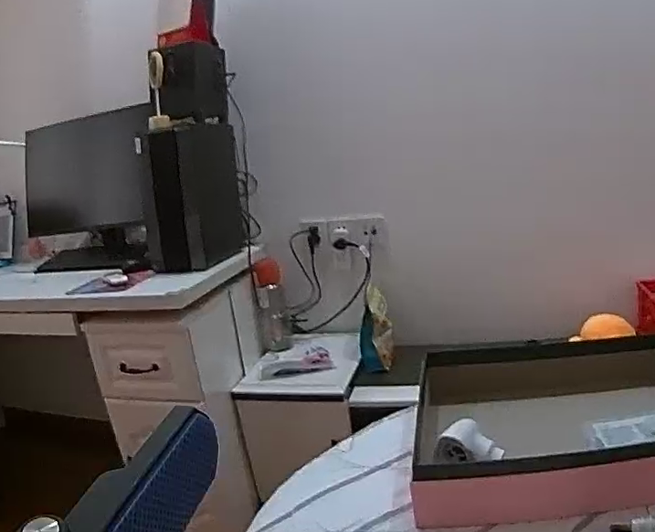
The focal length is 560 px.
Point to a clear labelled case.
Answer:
[638, 430]

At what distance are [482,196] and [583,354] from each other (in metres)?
1.00

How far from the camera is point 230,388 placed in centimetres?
138.8

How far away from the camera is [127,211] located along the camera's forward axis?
1602mm

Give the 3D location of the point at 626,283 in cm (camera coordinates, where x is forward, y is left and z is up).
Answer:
(145.7, -85.2, -5.7)

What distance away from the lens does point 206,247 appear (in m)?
1.42

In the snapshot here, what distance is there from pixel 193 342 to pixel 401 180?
0.73 metres

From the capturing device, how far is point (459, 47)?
1443 mm

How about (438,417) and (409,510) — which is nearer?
(409,510)

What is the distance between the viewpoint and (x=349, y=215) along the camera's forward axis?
1613 millimetres

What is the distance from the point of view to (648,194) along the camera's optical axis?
1.39m

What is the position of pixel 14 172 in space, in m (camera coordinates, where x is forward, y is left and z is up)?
(1.926, 1.237, 0.339)

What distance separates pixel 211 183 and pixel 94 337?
49.4 centimetres

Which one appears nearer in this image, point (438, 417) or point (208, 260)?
point (438, 417)

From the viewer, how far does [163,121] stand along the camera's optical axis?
1.34 meters

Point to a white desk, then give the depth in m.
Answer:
[94,313], 1.259 m

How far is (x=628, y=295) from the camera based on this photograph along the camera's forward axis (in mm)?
1462

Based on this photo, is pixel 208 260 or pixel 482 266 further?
pixel 482 266

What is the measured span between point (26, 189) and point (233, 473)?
1.15 m
